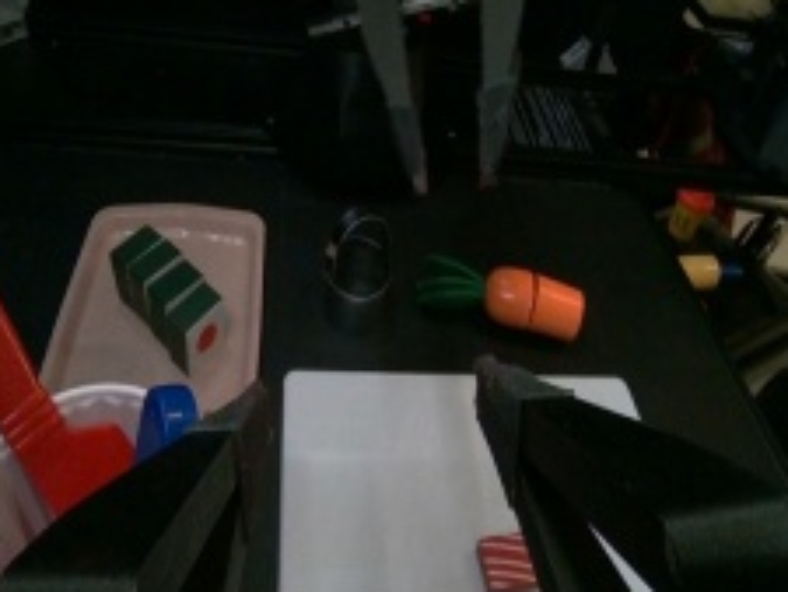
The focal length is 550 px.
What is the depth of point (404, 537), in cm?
34.5
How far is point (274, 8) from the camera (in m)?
0.66
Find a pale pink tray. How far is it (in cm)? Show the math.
Pixel: (96, 338)
Edges: (68, 289), (262, 316)
Span in the image = √((262 - 68)² + (316 - 289)²) = 196 px
Real span ≈ 14.8 cm
Distance from the camera = focal length × real span / span in the image = 550 × 14.8 / 196 = 41.5 cm
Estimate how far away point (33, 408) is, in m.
0.24
